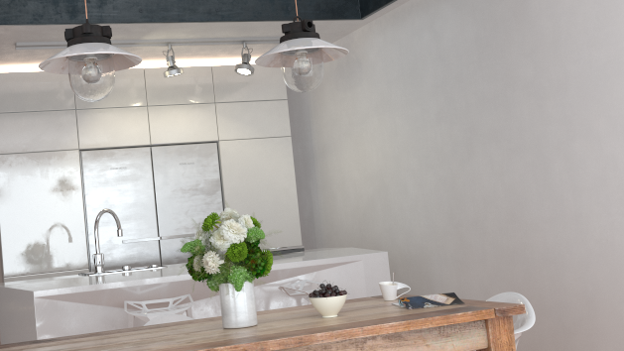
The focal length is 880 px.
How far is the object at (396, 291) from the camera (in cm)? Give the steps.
Endpoints: (380, 290), (410, 289)
Actual size ≈ 12.8 cm
Size in pixels = sqrt((410 - 380)^2 + (290 - 289)^2) = 30 px
Depth = focal length * actual size / size in pixels = 880 * 12.8 / 30 = 375.5 cm
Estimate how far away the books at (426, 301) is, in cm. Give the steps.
Endpoints: (397, 302), (460, 298)
Actual size ≈ 24.5 cm
Size in pixels = sqrt((460 - 397)^2 + (302 - 298)^2) = 63 px
Depth = focal length * actual size / size in pixels = 880 * 24.5 / 63 = 342.2 cm
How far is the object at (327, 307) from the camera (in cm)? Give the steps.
Endpoints: (309, 301), (346, 298)
Actual size ≈ 14.1 cm
Size in pixels = sqrt((346 - 309)^2 + (301 - 298)^2) = 37 px
Depth = focal length * actual size / size in pixels = 880 * 14.1 / 37 = 335.4 cm
